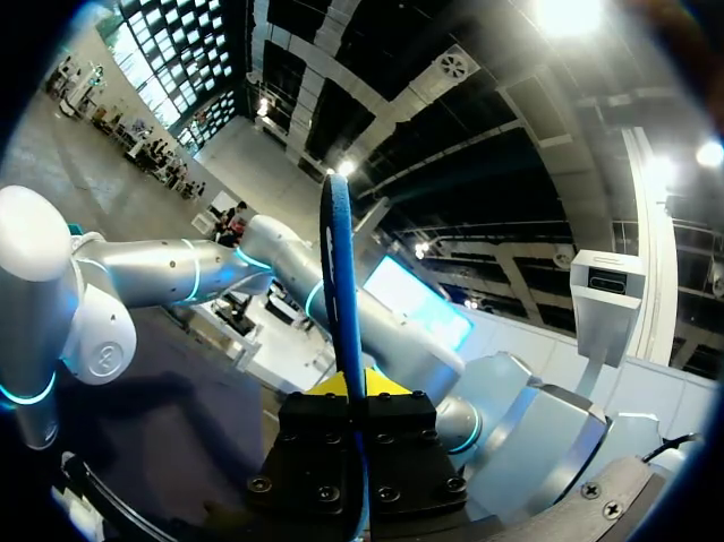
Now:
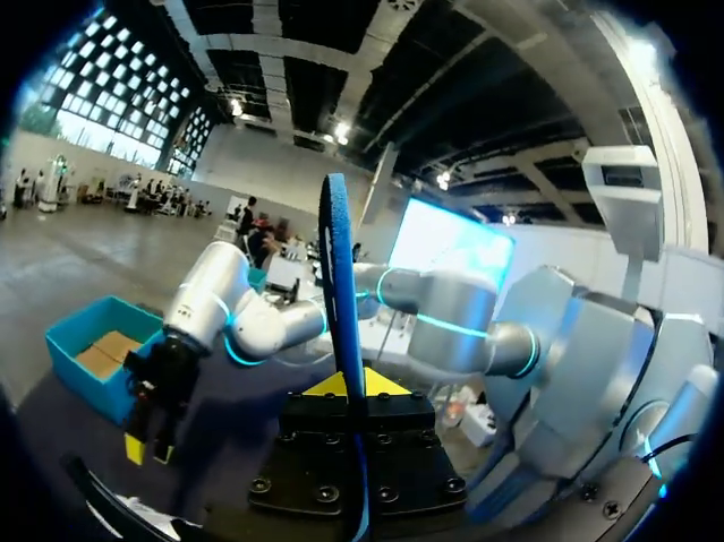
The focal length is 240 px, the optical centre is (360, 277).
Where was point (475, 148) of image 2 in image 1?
[462, 228]
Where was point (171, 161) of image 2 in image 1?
[184, 130]
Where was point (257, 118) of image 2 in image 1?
[276, 126]
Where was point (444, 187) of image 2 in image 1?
[420, 256]
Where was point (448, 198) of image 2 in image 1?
[419, 268]
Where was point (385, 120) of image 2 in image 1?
[389, 175]
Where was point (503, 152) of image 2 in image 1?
[487, 239]
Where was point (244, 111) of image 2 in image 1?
[268, 114]
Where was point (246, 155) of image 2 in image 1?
[251, 157]
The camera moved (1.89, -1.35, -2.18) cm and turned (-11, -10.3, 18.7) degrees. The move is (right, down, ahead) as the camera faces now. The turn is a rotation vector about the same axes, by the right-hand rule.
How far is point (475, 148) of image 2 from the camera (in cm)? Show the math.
Same point in image 1: (462, 228)
Lens distortion: too large to triangulate
Depth ≈ 519.3 cm
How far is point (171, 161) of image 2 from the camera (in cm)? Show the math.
Same point in image 1: (184, 130)
Lens distortion: too large to triangulate
Depth ≈ 555.1 cm
